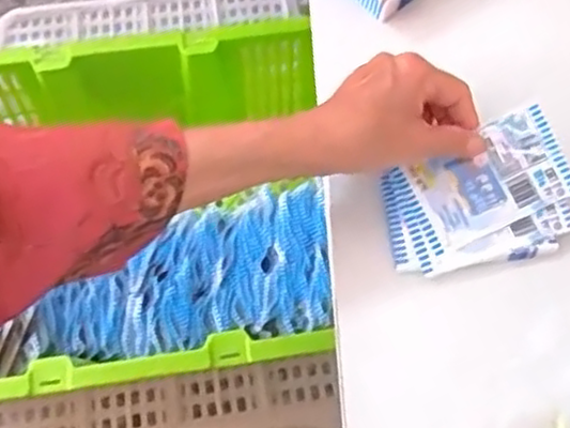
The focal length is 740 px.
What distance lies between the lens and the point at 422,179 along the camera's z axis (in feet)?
1.55

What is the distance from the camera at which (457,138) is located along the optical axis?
0.46 metres

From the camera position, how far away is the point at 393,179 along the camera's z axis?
0.48m

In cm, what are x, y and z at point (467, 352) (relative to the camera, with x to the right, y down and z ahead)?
(11.0, 8.3, 44.9)

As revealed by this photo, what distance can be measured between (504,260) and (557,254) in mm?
36

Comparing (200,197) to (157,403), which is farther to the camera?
(157,403)

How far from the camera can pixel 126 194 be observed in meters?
0.39

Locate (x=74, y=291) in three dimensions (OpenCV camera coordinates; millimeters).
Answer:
(-209, 76, 745)

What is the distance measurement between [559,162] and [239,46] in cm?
40.7

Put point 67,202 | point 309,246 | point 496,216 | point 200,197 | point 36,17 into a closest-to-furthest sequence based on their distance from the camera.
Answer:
point 67,202, point 200,197, point 496,216, point 309,246, point 36,17

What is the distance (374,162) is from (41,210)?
19.6 centimetres

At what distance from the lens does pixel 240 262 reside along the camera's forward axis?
75.1cm

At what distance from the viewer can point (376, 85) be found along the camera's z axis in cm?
43.7

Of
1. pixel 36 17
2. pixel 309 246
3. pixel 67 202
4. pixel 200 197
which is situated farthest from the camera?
pixel 36 17

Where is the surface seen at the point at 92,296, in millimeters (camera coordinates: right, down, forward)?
(-191, 82, 744)

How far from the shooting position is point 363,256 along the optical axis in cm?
47.8

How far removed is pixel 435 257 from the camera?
46.6cm

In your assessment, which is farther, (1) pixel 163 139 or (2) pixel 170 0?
(2) pixel 170 0

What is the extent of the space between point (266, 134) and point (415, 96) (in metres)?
0.09

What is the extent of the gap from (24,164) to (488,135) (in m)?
0.28

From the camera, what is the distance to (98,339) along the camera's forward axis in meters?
0.73

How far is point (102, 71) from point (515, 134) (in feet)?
1.52

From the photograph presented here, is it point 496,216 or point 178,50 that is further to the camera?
point 178,50
